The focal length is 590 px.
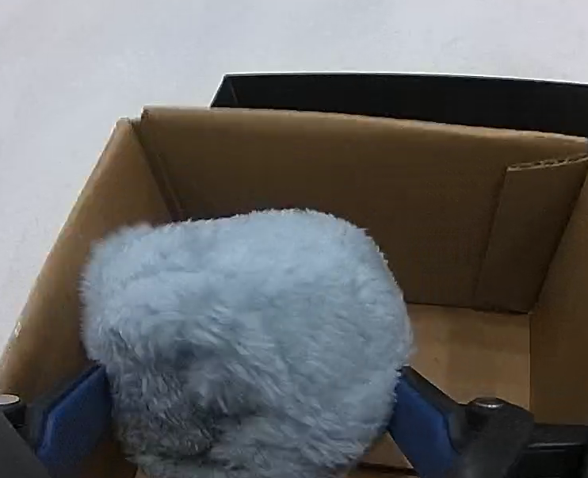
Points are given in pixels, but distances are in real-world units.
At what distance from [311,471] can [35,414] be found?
5.7 cm

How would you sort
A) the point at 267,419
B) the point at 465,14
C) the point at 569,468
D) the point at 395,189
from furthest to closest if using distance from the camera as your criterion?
the point at 465,14 → the point at 395,189 → the point at 267,419 → the point at 569,468

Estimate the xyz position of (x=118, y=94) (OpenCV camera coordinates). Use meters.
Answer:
(-0.115, -0.095, 0.371)

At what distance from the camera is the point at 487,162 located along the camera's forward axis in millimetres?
173

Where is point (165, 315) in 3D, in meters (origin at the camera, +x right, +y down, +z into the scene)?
(-0.025, 0.015, 0.115)

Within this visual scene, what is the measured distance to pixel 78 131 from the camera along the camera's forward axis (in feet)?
1.166

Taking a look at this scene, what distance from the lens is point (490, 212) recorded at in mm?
186

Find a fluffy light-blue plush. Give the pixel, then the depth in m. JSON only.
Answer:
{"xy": [242, 341], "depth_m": 0.114}

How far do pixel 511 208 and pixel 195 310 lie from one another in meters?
0.113

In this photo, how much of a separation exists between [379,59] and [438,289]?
193 mm

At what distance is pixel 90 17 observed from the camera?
44.6cm

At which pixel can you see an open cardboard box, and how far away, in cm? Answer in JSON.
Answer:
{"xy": [578, 261], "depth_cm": 16.5}

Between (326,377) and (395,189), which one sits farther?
(395,189)

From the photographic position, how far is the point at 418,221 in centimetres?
19.5

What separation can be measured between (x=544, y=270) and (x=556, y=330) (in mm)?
27

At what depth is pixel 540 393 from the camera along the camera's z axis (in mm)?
185

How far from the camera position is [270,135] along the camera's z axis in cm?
18.3

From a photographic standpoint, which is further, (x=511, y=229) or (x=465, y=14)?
(x=465, y=14)

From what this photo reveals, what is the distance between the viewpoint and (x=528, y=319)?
22.1 centimetres
